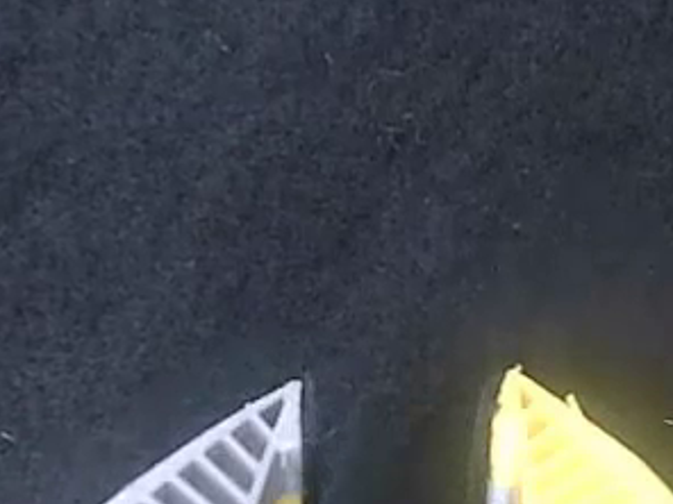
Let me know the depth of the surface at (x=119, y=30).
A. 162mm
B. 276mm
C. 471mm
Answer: A. 162mm
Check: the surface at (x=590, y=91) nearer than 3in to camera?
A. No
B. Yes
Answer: A. No
